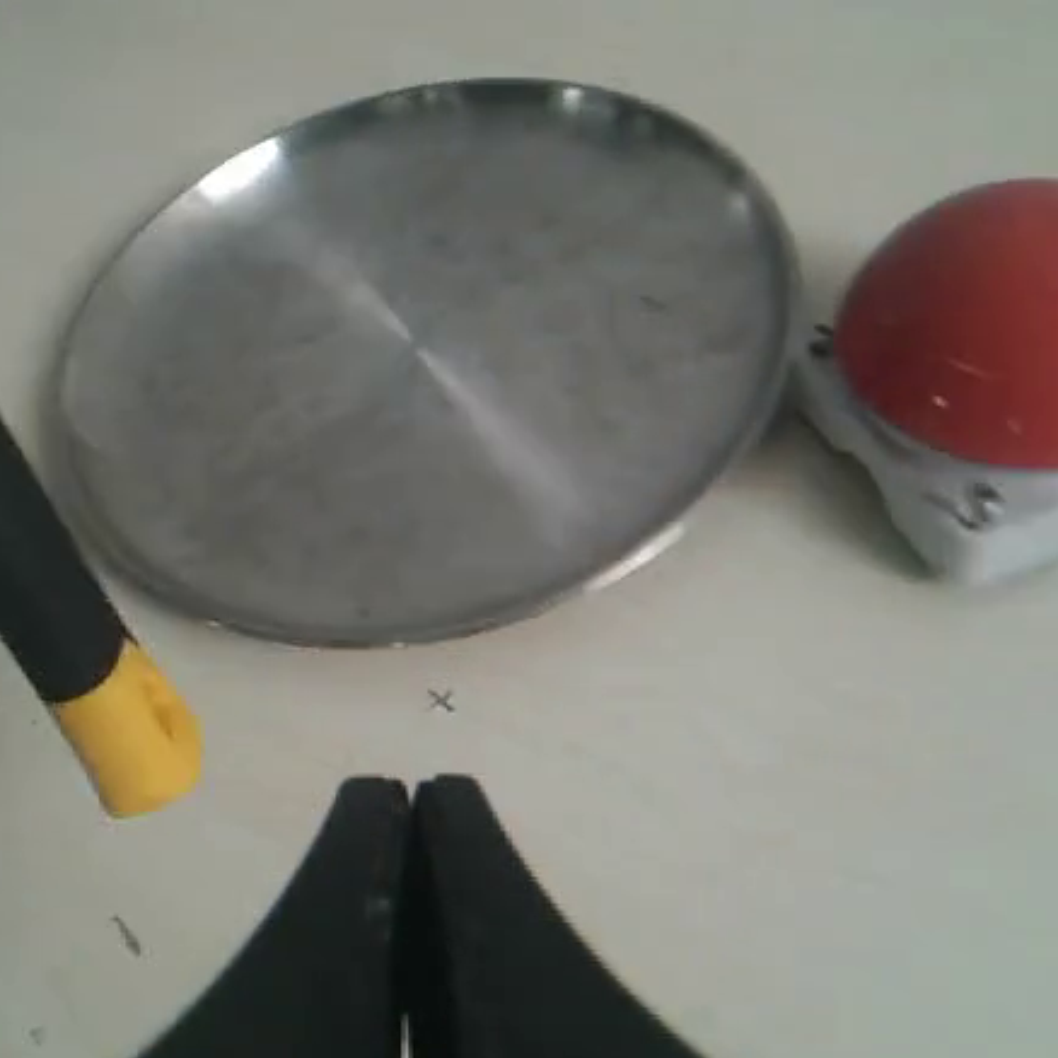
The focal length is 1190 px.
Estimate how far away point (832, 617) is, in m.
0.33
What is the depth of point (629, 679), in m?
0.33
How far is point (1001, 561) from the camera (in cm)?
31.4
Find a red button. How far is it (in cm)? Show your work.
Pixel: (1013, 324)
Edges: (1007, 182), (1007, 464)
Size in pixels = 464 - 182 = 282 px
Actual size ~ 7.5 cm
Distance = focal length * actual size / size in pixels = 1190 * 7.5 / 282 = 31.6 cm
